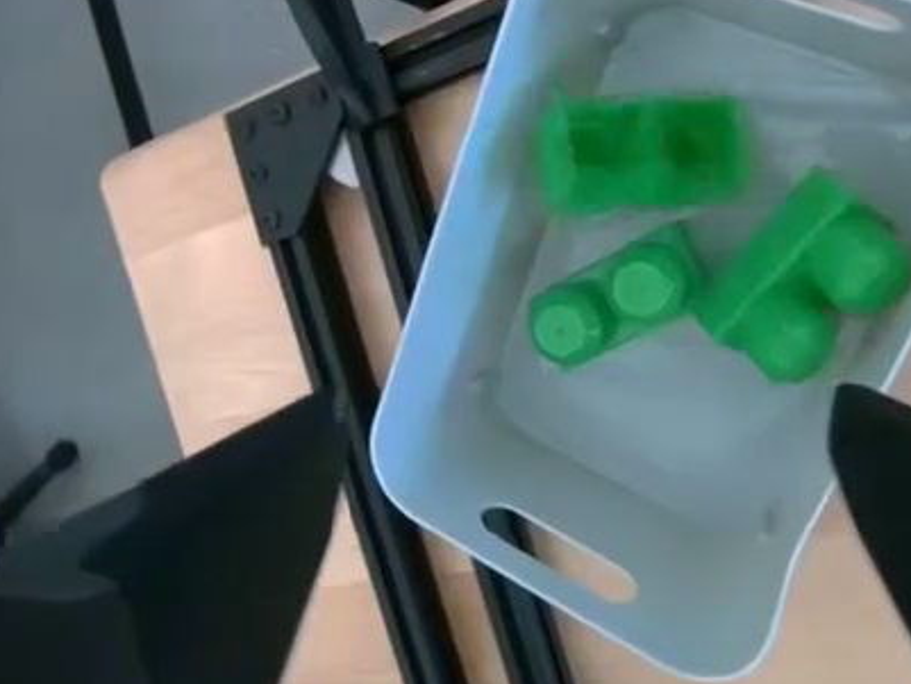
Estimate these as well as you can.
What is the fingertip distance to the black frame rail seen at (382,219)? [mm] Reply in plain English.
From the end effector fingertips to the black frame rail seen at (382,219) it is 216 mm.
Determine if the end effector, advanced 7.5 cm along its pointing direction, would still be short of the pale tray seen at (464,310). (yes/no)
yes
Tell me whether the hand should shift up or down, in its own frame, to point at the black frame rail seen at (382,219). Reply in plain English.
For pointing at the black frame rail seen at (382,219), the required vertical shift in the gripper frame is down.
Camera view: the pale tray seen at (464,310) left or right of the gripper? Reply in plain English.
The pale tray seen at (464,310) lies to the gripper's left.
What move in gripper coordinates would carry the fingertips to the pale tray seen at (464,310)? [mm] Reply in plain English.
In the end effector's own frame, reaching the pale tray seen at (464,310) takes a move of 37 mm to the left, 41 mm down and 151 mm forward.
